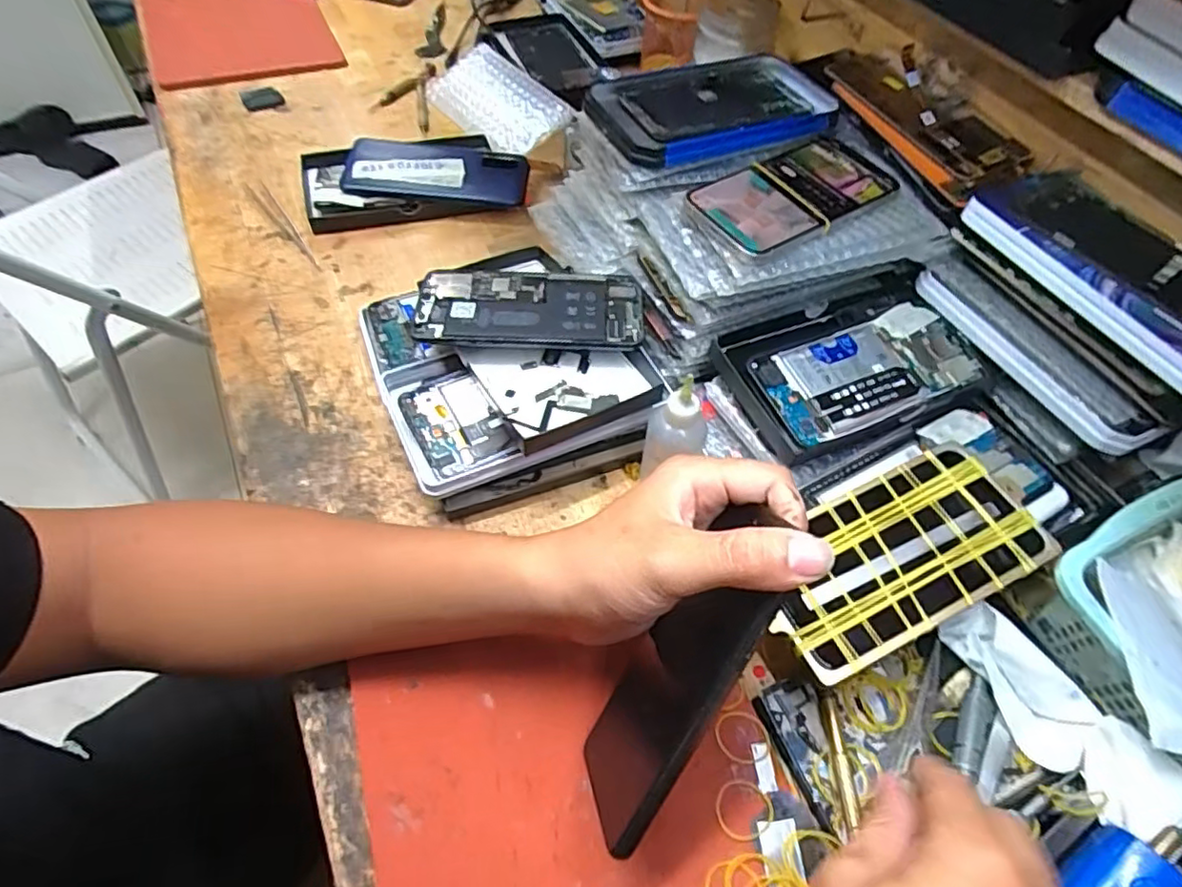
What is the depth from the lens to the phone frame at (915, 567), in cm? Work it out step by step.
Opposite edges: (769, 630), (1005, 492)
Physical size parallel to the image plane ≈ 15.4 cm
Apparent size = √((1005 - 769)² + (630 - 492)²) = 273 px
Focal length ≈ 620 px
Distance = focal length · physical size / apparent size = 620 · 15.4 / 273 = 35.0 cm
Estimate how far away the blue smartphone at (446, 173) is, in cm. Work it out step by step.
Opposite edges: (344, 164), (528, 180)
Physical size parallel to the image plane ≈ 17.2 cm
Apparent size = √((528 - 344)² + (180 - 164)²) = 185 px
Distance = focal length · physical size / apparent size = 620 · 17.2 / 185 = 57.6 cm
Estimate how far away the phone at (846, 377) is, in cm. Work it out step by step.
Opposite edges: (742, 410), (954, 328)
Physical size parallel to the image plane ≈ 15.7 cm
Apparent size = √((954 - 742)² + (410 - 328)²) = 227 px
Distance = focal length · physical size / apparent size = 620 · 15.7 / 227 = 42.9 cm
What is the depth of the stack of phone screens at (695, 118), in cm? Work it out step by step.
Opposite edges: (603, 134), (829, 94)
Physical size parallel to the image plane ≈ 16.9 cm
Apparent size = √((829 - 603)² + (134 - 94)²) = 230 px
Distance = focal length · physical size / apparent size = 620 · 16.9 / 230 = 45.6 cm
